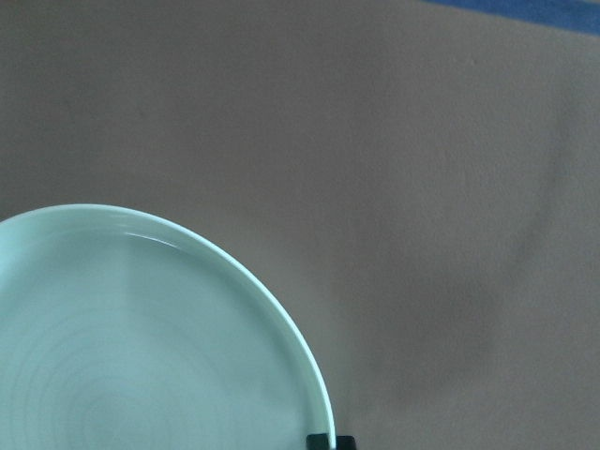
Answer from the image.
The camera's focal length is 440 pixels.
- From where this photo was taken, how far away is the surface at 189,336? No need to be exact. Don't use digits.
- One hundred seventy-seven millimetres.
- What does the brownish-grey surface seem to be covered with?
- It seems to be covered with a soft fabric, such as cloth or felt.
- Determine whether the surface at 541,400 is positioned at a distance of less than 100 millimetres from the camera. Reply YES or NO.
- NO.
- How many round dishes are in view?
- There is one round dish in view.
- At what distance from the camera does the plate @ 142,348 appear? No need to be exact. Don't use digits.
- One hundred seventy-eight millimetres.
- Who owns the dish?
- The photo can't tell us who owns the dish.
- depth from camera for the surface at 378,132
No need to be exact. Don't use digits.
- One hundred sixty-four millimetres.
